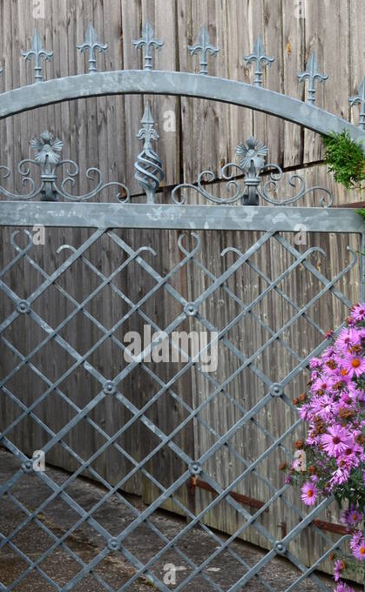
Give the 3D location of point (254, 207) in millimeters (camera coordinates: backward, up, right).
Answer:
(-3332, 284, 234)

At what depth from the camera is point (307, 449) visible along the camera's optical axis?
9.44 feet

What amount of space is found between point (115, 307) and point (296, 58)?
3059 millimetres

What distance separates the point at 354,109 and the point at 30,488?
510 cm

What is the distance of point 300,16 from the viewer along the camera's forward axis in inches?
224

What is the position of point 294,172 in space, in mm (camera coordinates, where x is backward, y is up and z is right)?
(-5680, 674, 618)

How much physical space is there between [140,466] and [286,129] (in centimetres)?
297

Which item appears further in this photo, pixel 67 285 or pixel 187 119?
pixel 67 285

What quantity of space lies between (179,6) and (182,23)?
0.14 meters

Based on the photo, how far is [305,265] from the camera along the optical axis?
3473mm

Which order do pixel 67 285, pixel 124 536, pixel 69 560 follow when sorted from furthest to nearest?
pixel 67 285 > pixel 69 560 > pixel 124 536

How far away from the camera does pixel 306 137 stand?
5.61 metres

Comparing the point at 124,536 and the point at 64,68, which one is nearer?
the point at 124,536

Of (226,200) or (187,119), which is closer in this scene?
(226,200)

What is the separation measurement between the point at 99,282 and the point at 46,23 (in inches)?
112

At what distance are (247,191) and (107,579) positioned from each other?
3696 millimetres

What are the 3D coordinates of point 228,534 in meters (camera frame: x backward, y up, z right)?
(-6.81, -1.62, 0.32)

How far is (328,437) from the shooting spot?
106 inches

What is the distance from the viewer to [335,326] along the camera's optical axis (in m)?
5.34

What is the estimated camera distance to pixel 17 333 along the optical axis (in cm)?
1058

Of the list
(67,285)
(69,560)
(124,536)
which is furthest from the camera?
(67,285)

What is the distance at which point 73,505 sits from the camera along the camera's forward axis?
10.5 ft

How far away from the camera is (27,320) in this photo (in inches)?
413
